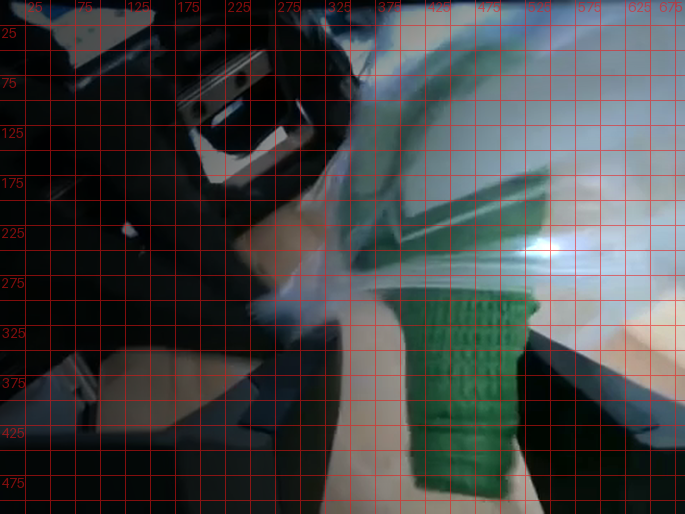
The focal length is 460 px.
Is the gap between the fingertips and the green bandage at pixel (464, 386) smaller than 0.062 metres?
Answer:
Yep.
